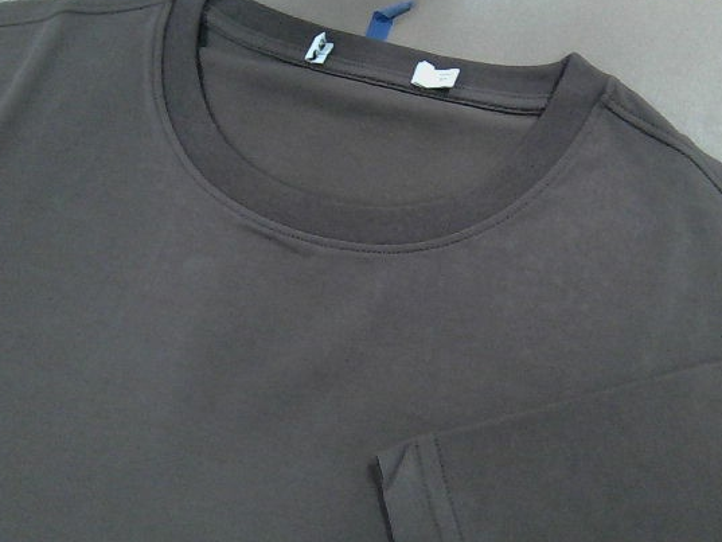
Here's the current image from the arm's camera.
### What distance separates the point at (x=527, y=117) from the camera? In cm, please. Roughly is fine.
about 26cm

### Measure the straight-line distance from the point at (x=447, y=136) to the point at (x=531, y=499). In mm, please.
about 148mm

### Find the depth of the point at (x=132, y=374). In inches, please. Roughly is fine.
about 9in

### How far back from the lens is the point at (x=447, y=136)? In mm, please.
about 264mm

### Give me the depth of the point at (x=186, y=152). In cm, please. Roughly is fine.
about 27cm

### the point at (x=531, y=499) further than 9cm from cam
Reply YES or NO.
YES

